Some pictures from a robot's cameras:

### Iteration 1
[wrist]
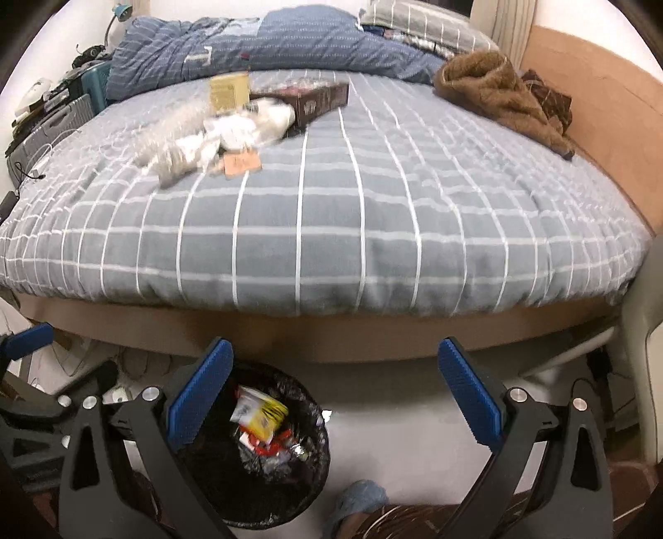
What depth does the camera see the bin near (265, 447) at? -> Around 0.387 m.

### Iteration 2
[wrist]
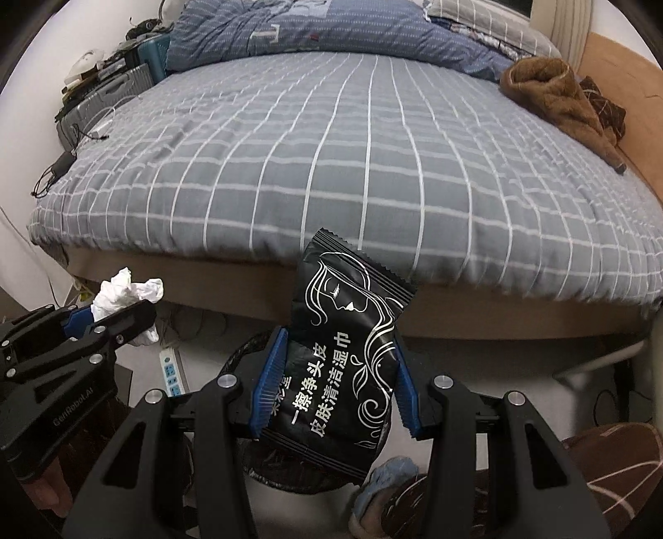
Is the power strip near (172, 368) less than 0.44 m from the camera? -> Nope.
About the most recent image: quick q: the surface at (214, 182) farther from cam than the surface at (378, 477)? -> Nope.
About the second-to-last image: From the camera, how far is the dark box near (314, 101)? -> Around 0.300 m.
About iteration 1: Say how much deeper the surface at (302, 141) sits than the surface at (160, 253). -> Around 0.091 m.
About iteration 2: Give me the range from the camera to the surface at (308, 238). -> Around 0.217 m.
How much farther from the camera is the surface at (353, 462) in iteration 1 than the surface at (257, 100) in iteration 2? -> 0.128 m.
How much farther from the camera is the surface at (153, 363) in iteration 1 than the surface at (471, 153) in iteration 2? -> 0.310 m.
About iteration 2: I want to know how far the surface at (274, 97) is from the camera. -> Around 0.352 m.
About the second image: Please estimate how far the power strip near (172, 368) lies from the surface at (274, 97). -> Around 0.708 m.
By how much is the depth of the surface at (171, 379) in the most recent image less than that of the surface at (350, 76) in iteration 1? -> 0.135 m.
